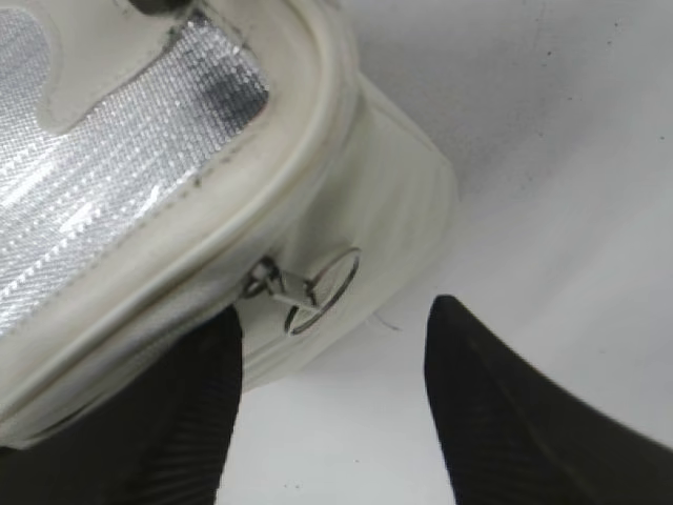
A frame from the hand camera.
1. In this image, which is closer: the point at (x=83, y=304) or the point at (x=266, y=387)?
The point at (x=83, y=304).
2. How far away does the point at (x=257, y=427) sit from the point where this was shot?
Approximately 22.1 centimetres.
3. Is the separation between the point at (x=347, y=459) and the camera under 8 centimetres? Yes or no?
No.
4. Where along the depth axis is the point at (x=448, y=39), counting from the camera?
Approximately 22.3 centimetres.
